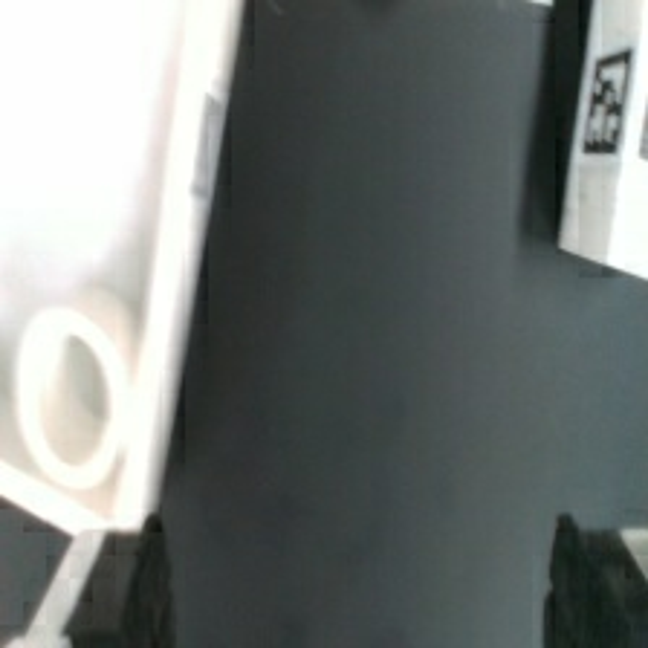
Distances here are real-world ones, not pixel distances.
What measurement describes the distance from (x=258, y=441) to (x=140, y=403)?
48mm

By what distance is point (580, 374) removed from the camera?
18.7 cm

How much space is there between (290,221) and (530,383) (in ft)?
0.340

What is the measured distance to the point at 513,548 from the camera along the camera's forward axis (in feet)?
0.635

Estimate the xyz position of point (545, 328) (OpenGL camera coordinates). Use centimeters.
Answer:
(8.7, -0.2, -18.4)

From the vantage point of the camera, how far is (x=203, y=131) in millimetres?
147

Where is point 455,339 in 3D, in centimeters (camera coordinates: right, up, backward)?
(5.1, -0.5, -18.2)

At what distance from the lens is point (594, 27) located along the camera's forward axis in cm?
17.0

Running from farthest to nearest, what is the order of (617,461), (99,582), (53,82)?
(617,461)
(53,82)
(99,582)

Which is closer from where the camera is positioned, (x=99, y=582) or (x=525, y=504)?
(x=99, y=582)

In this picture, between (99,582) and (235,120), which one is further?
(235,120)

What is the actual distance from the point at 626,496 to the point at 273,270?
15.8 centimetres

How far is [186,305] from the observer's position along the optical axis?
0.557 feet

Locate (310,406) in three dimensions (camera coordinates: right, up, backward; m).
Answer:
(-0.007, -0.020, -0.181)

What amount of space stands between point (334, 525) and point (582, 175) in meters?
0.120

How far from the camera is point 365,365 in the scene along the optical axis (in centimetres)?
18.1

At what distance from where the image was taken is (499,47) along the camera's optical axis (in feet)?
0.560

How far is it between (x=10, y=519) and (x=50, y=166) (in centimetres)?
7.9

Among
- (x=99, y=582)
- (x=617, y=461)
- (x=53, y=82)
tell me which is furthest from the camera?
(x=617, y=461)

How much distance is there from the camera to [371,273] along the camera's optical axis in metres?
0.177

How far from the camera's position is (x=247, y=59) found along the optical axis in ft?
0.542

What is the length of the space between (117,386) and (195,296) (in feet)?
0.110
